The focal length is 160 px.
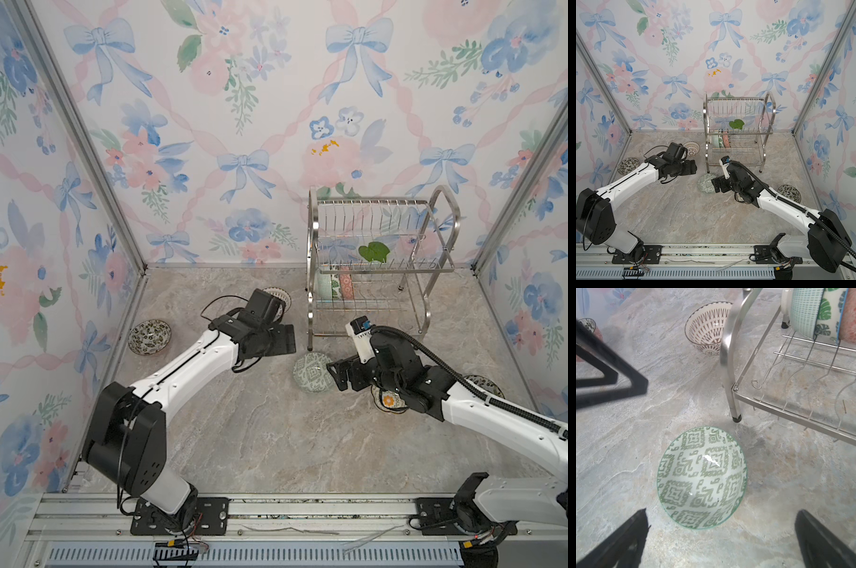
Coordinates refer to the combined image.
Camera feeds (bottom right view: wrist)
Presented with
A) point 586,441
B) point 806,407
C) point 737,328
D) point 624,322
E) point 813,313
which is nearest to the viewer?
point 737,328

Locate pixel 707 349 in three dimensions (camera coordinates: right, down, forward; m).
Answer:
(-0.016, -0.137, 0.295)

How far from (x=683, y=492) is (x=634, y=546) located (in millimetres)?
165

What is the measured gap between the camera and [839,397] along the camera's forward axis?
9.81 inches

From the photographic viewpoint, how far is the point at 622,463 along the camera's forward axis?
11.70 inches

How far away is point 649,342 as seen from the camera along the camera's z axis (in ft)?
1.368

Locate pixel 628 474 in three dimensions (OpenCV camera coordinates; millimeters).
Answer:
(-156, 78, 286)

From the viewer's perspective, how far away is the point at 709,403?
30.4 centimetres

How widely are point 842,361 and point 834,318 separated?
122 millimetres

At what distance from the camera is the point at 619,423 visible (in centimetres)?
33.6

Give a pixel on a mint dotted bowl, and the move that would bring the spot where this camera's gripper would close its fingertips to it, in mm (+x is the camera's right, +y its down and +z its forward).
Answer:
[804,312], offset (114, -192, 106)

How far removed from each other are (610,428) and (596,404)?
0.248 meters

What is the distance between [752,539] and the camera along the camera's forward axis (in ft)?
0.675

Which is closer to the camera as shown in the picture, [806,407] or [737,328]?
[737,328]

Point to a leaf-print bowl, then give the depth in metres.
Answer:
(827,317), 0.189 metres

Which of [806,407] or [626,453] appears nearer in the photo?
[806,407]

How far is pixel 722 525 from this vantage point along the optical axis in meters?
0.221

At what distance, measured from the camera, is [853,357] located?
26.9cm

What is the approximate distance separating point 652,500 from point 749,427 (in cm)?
19.5

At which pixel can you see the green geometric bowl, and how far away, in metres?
(702, 477), 0.250 metres
